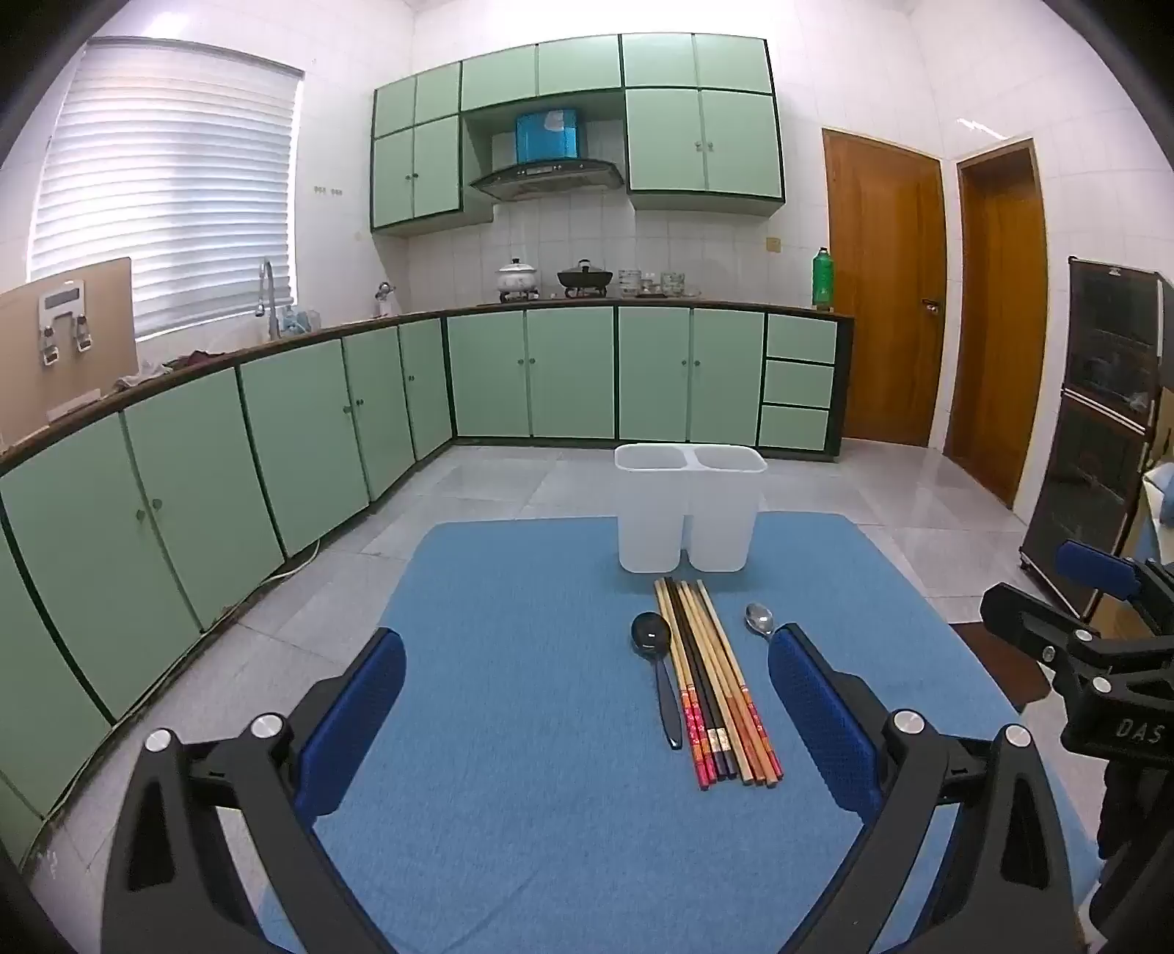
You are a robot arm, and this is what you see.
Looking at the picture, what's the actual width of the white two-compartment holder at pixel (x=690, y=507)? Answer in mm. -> 146
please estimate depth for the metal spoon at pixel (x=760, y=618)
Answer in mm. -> 377
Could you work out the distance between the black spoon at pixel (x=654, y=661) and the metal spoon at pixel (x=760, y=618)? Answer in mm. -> 106
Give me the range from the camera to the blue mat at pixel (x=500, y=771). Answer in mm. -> 265
